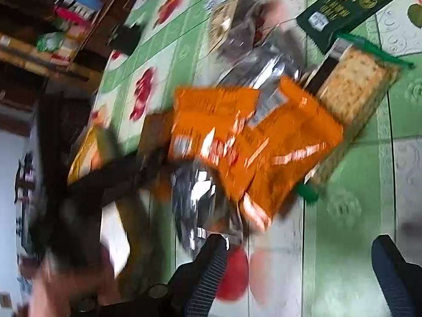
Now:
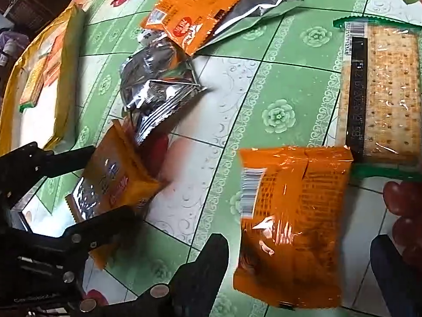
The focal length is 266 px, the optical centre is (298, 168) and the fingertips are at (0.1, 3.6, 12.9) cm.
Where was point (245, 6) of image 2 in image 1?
[265, 100]
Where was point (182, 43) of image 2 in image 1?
[224, 167]
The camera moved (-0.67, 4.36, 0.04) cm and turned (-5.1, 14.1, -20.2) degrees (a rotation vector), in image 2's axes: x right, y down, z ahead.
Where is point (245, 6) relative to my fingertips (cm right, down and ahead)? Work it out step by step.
Same point in image 1: (265, 100)
Lens distortion: too large to triangulate
Depth by eye ≈ 16.7 cm
Right of the camera ≈ -3.9 cm
Down from the camera ≈ -11.9 cm
From the fingertips = (right, down, depth) - fingertips = (-3.9, -11.9, 16.7) - (0.1, 3.6, 12.9) = (-4.0, -15.5, 3.8) cm
If I closed now, would that point be between the fingertips? no
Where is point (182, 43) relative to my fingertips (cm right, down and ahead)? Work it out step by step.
Same point in image 1: (224, 167)
Lens distortion: too large to triangulate
Depth by eye ≈ 17.1 cm
Right of the camera ≈ -8.7 cm
Down from the camera ≈ -9.4 cm
From the fingertips = (right, down, depth) - fingertips = (-8.7, -9.4, 17.1) - (0.1, 3.6, 12.9) = (-8.8, -13.0, 4.2) cm
If I closed now, would that point be between the fingertips? no
